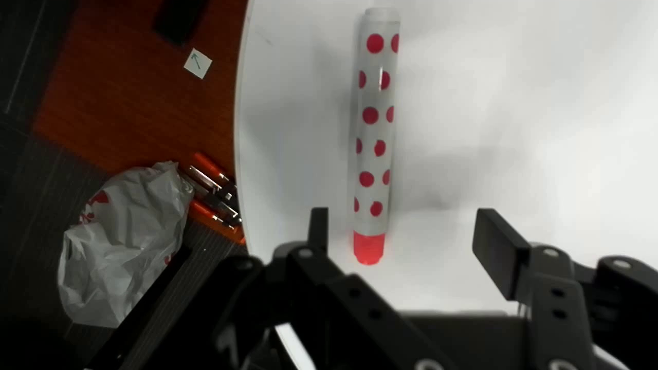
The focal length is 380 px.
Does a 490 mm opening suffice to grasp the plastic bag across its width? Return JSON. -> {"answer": true}
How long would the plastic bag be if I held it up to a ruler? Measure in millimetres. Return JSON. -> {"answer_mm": 377}
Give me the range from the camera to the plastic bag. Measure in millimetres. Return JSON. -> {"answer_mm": 755}
